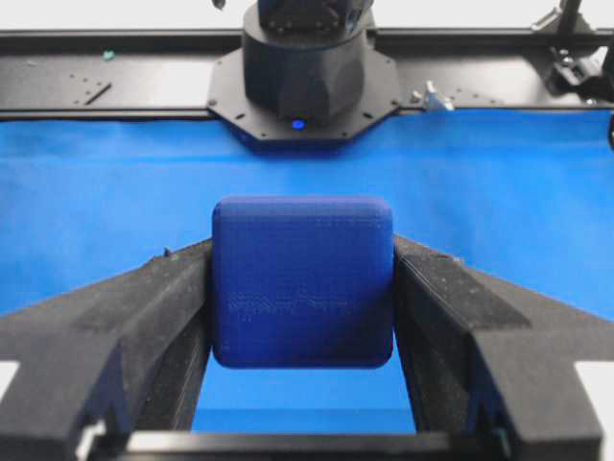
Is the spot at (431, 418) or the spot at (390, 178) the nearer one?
spot at (431, 418)
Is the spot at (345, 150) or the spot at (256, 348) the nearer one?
spot at (256, 348)
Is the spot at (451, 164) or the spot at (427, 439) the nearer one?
spot at (427, 439)
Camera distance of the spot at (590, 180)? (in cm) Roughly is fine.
58
